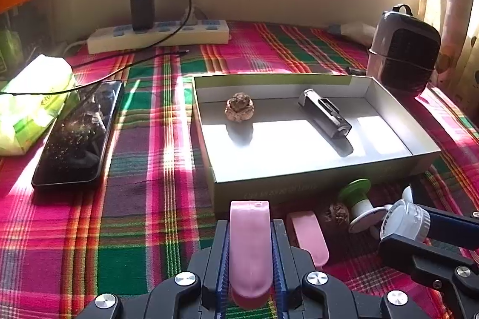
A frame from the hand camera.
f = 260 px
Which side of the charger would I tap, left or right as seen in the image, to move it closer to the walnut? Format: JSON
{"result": "left"}

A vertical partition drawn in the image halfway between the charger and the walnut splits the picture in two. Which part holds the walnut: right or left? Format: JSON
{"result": "right"}

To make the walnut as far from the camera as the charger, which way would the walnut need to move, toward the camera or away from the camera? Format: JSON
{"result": "away from the camera"}

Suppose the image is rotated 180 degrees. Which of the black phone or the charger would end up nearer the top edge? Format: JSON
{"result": "the black phone"}

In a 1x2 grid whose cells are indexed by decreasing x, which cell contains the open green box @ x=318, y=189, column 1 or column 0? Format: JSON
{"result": "column 0"}

